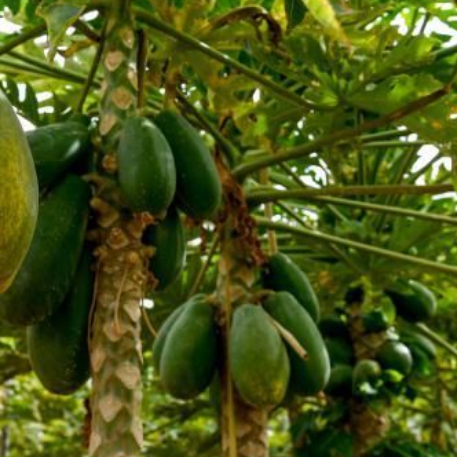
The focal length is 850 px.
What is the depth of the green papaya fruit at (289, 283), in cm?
265.0
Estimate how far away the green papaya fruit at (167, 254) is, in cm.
198.8
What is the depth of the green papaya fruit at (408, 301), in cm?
353.7
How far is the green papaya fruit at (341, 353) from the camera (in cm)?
364.3
